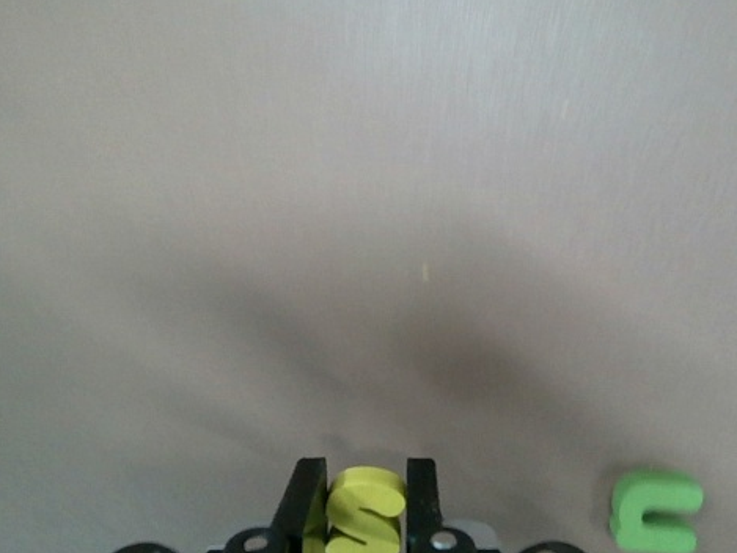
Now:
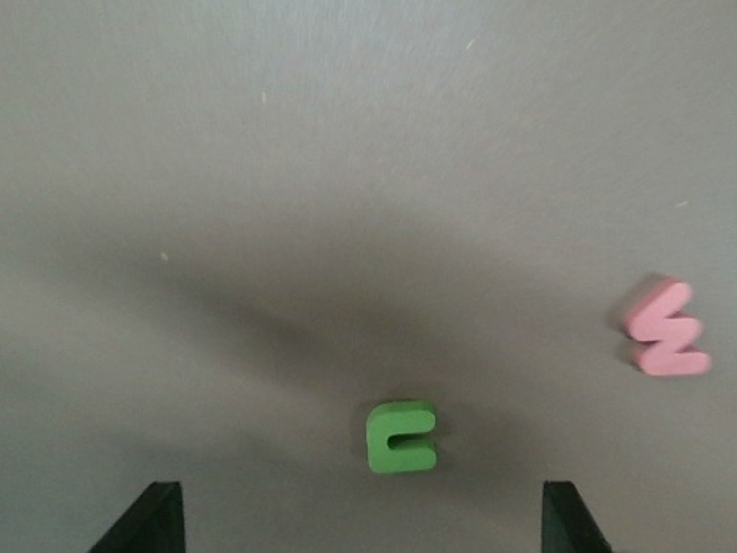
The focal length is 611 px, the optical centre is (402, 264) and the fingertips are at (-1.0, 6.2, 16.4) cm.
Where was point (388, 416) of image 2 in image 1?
[647, 484]
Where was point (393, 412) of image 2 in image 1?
[652, 481]
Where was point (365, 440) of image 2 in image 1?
[611, 508]
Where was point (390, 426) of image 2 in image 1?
[648, 496]
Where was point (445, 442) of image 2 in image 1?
[699, 527]
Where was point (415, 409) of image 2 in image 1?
[678, 483]
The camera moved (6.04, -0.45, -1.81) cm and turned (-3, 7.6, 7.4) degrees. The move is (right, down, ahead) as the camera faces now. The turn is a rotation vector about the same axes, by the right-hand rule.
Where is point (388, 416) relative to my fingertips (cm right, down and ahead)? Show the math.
In image 1: (647, 484)
Lens distortion: small
With the camera's turn undone = (647, 484) rotated by (3, -7.6, -7.4) degrees = (577, 414)
Shift in x = 577 - 388 = 189 px
Pixels from centre = 577 - 402 = 175 px
Depth = (focal length * move right - pixels from centre * move ahead) / shift = (611 * 6.04 - 175 * (-1.81)) / 189 = (3690.44 - (-316.75)) / 189 = 4007.19 / 189 = 21.2 cm
Right of the camera = (x - centre x) * depth / focal length = (388 - 402) * 21.2 / 611 = -0.5 cm
Down from the camera = (y - centre y) * depth / focal length = (416 - 264) * 21.2 / 611 = 5.3 cm
From the fingertips = (right, down, depth) - fingertips = (-0.5, 5.3, 21.2) - (-1.0, 6.2, 16.4) = (0.5, -0.9, 4.8) cm
Is that point where the fingertips would close? no
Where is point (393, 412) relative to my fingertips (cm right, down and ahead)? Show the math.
In image 1: (652, 481)
Lens distortion: small
With the camera's turn undone = (652, 481) rotated by (3, -7.6, -7.4) degrees = (581, 410)
Shift in x = 581 - 393 = 188 px
Pixels from centre = 581 - 402 = 179 px
Depth = (focal length * move right - pixels from centre * move ahead) / shift = (611 * 6.04 - 179 * (-1.81)) / 188 = (3690.44 - (-323.99)) / 188 = 4014.43 / 188 = 21.4 cm
Right of the camera = (x - centre x) * depth / focal length = (393 - 402) * 21.4 / 611 = -0.3 cm
Down from the camera = (y - centre y) * depth / focal length = (412 - 264) * 21.4 / 611 = 5.2 cm
From the fingertips = (right, down, depth) - fingertips = (-0.3, 5.2, 21.4) - (-1.0, 6.2, 16.4) = (0.7, -1.0, 5.0) cm
Is that point where the fingertips would close? no
